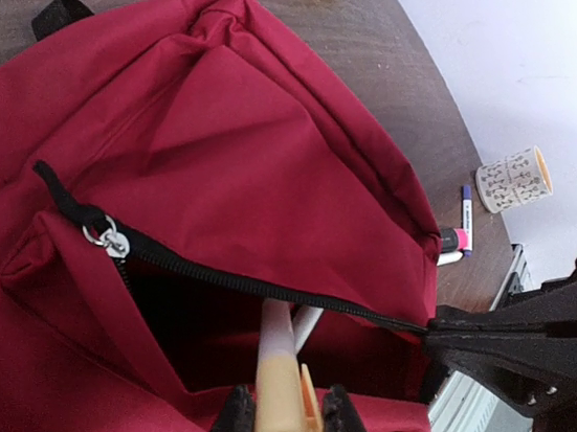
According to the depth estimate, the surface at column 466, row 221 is 459 millimeters from the camera.
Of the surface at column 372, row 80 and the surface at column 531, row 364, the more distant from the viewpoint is the surface at column 372, row 80.
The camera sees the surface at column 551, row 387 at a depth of 104 millimeters.
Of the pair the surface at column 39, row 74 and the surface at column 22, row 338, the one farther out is the surface at column 39, row 74.
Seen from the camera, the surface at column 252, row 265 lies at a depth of 158 millimeters.
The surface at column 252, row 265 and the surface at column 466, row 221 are 403 millimeters apart.
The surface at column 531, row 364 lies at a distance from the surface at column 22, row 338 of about 202 millimeters.
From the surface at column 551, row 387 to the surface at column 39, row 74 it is 288 millimeters.
